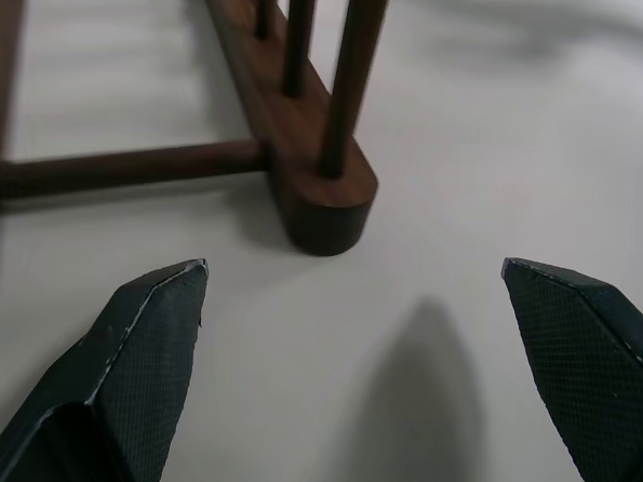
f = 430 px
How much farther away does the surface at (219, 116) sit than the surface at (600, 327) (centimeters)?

8.5 cm

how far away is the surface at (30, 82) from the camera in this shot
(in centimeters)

14.9 cm

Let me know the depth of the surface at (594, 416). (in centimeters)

6.9 cm

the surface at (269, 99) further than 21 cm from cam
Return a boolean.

false

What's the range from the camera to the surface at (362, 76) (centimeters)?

9.4 cm

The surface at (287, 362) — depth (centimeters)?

10.0 cm

